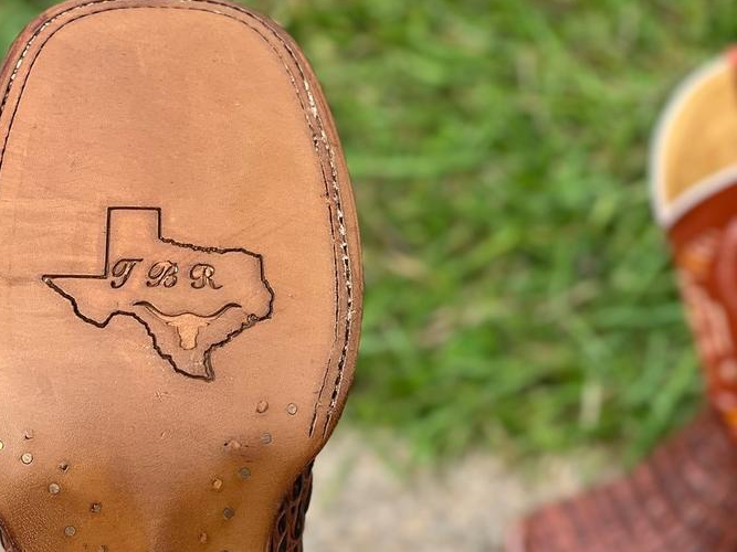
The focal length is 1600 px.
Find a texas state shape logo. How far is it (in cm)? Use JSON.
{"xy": [169, 290], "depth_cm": 43.5}
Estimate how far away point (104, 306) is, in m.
0.43
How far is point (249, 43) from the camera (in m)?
0.46
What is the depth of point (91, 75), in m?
0.45
